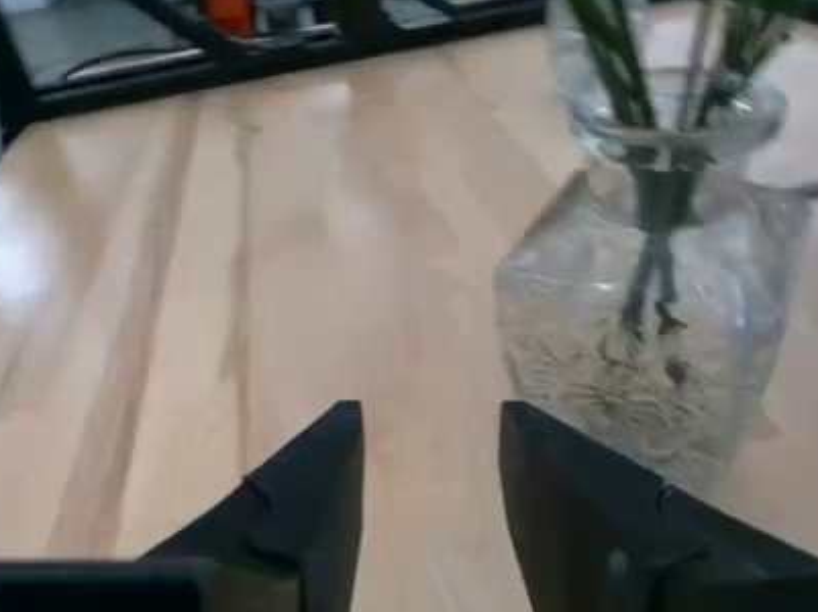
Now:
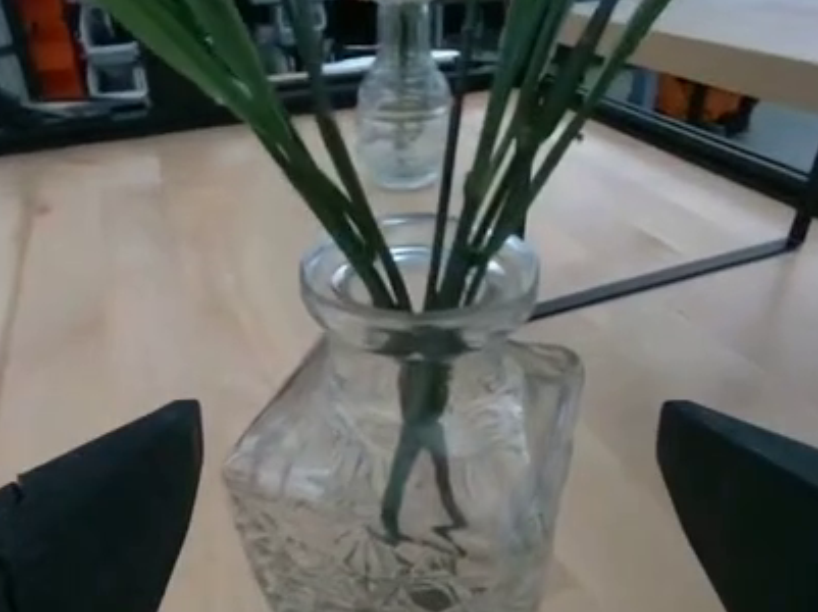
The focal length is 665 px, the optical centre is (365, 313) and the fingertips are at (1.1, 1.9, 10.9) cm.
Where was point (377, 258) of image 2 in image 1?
[632, 101]
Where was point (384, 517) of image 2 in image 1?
[630, 310]
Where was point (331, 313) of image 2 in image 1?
[595, 135]
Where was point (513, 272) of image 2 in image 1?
[757, 104]
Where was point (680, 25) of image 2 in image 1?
out of view
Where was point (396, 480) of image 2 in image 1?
[643, 277]
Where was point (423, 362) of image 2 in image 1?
[673, 172]
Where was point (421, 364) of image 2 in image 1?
[671, 174]
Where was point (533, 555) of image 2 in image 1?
[760, 350]
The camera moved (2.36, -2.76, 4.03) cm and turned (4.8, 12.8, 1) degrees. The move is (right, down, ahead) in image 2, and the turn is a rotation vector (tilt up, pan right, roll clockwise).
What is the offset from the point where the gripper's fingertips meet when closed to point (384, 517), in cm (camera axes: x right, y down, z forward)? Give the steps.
Match in image 1: (630, 310)
Lens distortion: small
Without the rotation = (630, 310) rotated by (-4.8, -12.8, -1) degrees = (470, 361)
Shift in y = 361 - 517 = -156 px
Pixels from centre = 361 - 313 = 48 px
Depth = (focal length × move down - pixels from centre × move ahead) / shift = (665 × (-2.76) - 48 × 4.03) / (-156) = (-1835.4 - 193.44) / (-156) = -2028.84 / (-156) = 13.0 cm
Right of the camera = (x - centre x) × depth / focal length = (384 - 365) × 13.0 / 665 = 0.4 cm
Down from the camera = (y - centre y) × depth / focal length = (517 - 313) × 13.0 / 665 = 4.0 cm
From the fingertips = (right, down, depth) - fingertips = (0.4, 4.0, 13.0) - (1.1, 1.9, 10.9) = (-0.7, 2.1, 2.1) cm
If I closed now, would that point be between the fingertips? no
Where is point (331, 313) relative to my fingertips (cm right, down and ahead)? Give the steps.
Match in image 1: (595, 135)
Lens distortion: small
Without the rotation = (595, 135) rotated by (-4.8, -12.8, -1) degrees = (433, 198)
Shift in y = 198 - 313 = -115 px
Pixels from centre = 198 - 313 = -115 px
Depth = (focal length × move down - pixels from centre × move ahead) / shift = (665 × (-2.76) - (-115) × 4.03) / (-115) = (-1835.4 - (-463.45)) / (-115) = -1371.95 / (-115) = 11.9 cm
Right of the camera = (x - centre x) × depth / focal length = (331 - 365) × 11.9 / 665 = -0.6 cm
Down from the camera = (y - centre y) × depth / focal length = (313 - 313) × 11.9 / 665 = 0.0 cm
From the fingertips = (right, down, depth) - fingertips = (-0.6, 0.0, 11.9) - (1.1, 1.9, 10.9) = (-1.7, -1.9, 1.0) cm
If I closed now, would that point be between the fingertips? no
